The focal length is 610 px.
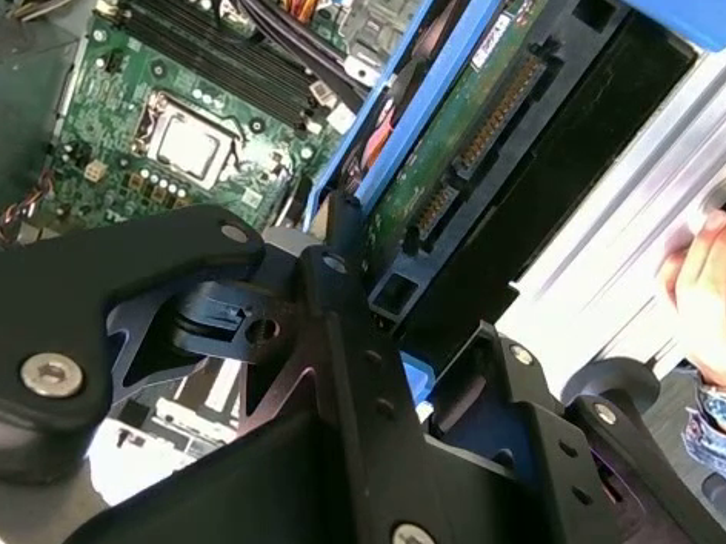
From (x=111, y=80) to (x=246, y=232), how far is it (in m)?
0.363

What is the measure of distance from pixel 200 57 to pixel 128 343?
35.0cm

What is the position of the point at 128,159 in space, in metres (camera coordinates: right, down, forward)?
(-0.172, -0.082, 0.442)

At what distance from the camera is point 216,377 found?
0.449m

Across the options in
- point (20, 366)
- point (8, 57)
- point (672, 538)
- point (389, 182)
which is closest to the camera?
point (20, 366)

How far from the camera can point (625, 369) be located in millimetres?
511

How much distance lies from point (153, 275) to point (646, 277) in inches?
18.17

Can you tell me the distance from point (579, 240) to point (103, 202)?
363 mm

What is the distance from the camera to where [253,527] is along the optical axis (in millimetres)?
65

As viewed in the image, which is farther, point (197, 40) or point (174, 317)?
point (197, 40)

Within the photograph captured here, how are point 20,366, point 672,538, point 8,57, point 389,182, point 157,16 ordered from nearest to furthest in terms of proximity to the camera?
1. point 20,366
2. point 672,538
3. point 389,182
4. point 8,57
5. point 157,16

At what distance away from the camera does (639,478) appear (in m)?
0.107

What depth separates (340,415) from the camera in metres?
0.078

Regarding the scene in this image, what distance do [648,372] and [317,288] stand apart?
48.4 centimetres

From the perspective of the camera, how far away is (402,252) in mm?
127

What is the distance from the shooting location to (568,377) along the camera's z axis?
20.68 inches

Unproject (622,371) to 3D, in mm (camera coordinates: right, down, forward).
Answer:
(217, 83, 511)

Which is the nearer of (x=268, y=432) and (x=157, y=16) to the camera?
(x=268, y=432)

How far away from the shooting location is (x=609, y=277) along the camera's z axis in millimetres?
480

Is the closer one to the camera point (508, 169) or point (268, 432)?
point (268, 432)

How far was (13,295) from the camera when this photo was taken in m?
0.073

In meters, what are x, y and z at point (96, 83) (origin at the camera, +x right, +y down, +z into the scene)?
(-0.185, -0.130, 0.419)

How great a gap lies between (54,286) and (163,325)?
2.8cm
